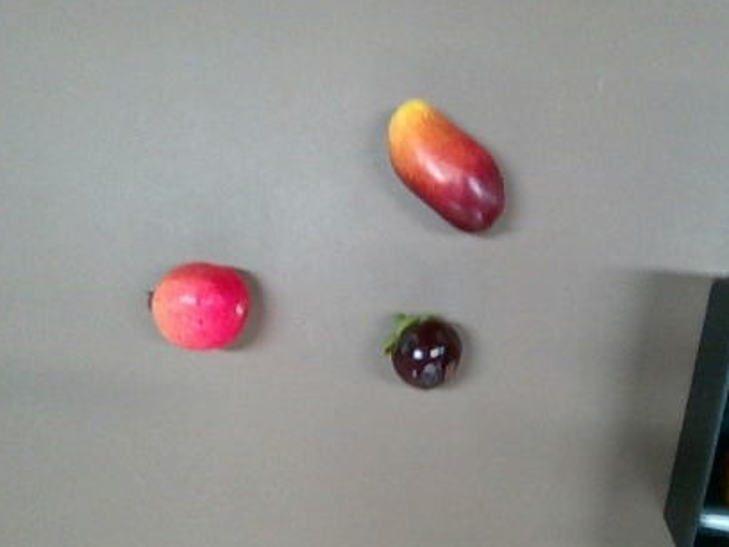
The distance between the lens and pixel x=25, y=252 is sixty-eight centimetres.
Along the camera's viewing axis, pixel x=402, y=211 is sixty-one centimetres out.
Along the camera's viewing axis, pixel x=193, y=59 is sixty-five centimetres out.
